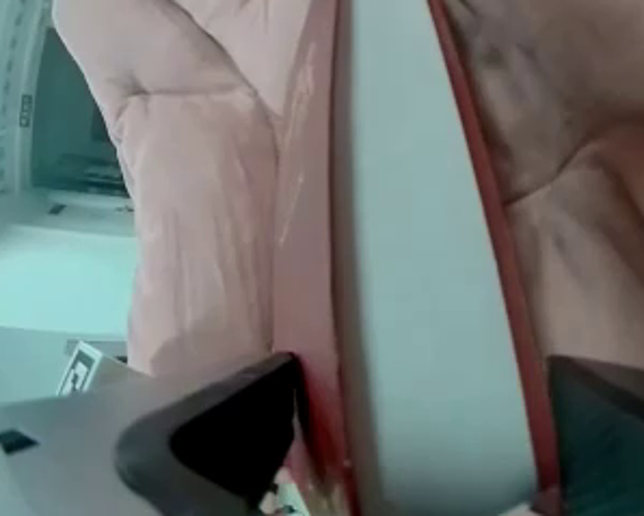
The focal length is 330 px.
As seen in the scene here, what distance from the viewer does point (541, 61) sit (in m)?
0.103

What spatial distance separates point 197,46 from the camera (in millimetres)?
365

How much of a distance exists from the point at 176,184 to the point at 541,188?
0.345 meters

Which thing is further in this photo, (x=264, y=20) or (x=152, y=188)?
(x=152, y=188)

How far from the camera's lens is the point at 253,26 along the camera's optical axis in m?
0.312

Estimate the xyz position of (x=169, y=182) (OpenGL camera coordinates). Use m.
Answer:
(-0.168, 0.076, -0.351)

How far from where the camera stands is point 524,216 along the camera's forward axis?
5.71 inches

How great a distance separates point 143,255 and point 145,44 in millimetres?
266

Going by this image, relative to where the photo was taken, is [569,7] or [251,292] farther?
[251,292]

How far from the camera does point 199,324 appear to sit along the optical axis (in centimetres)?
32.1

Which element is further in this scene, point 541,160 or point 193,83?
point 193,83

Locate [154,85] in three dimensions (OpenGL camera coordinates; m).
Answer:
(-0.227, 0.209, -0.382)

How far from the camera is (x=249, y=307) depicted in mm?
331

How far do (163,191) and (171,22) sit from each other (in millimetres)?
223

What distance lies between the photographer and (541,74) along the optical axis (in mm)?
108

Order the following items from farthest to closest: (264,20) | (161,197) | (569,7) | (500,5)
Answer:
(161,197) > (264,20) > (500,5) > (569,7)

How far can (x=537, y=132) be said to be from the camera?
4.98 inches

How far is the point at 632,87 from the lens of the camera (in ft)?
0.211

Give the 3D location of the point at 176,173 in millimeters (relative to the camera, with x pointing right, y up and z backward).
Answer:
(-162, 86, -352)

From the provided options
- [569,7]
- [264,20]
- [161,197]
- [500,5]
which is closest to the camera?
[569,7]

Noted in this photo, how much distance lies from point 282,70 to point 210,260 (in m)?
0.210

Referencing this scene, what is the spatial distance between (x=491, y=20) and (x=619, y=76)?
0.270ft

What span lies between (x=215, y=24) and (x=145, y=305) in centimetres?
32.3
